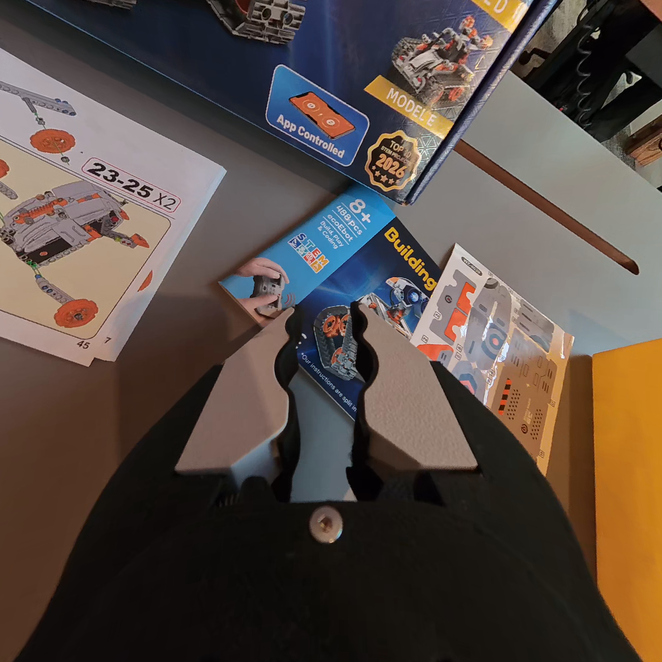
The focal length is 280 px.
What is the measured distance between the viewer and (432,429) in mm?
72

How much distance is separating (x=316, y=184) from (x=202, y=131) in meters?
0.075

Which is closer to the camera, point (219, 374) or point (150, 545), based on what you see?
point (150, 545)

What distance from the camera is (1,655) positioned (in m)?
0.094

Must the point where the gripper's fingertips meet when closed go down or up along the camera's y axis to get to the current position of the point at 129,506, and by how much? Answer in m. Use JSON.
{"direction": "down", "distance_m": 0.049}

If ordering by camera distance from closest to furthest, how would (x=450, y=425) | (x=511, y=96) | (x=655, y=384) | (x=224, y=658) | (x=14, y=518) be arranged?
(x=224, y=658), (x=450, y=425), (x=14, y=518), (x=655, y=384), (x=511, y=96)

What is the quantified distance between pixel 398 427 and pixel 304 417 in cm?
8.4

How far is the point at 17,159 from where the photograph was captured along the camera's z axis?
5.13 inches

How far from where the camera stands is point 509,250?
0.781 feet

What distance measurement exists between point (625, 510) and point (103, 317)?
0.322 metres

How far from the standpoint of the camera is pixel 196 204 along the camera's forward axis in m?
0.156

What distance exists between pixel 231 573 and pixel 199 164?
0.189 m

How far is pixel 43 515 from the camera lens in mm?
106

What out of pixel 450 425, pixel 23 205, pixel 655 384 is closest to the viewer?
pixel 450 425

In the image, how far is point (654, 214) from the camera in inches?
13.78

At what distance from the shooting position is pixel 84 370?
121mm

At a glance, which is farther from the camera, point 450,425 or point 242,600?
point 450,425

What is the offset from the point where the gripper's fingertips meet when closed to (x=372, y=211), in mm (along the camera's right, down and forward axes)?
(30, -69, 37)

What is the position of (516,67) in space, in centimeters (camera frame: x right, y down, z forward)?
(125.3, -178.0, 187.8)

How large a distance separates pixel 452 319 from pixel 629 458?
0.489 feet

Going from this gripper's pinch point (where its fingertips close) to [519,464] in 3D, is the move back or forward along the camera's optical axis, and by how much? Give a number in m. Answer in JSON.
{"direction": "back", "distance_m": 0.089}

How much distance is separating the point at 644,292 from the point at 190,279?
43.4 centimetres

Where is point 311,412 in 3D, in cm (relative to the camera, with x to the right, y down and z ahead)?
(-1.0, 4.4, 14.9)

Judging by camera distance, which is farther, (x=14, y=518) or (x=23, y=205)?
(x=23, y=205)

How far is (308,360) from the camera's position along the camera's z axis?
6.01 inches

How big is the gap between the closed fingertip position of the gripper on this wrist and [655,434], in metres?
0.228

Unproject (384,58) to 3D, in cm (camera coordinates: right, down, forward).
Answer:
(2.5, -12.6, 12.8)
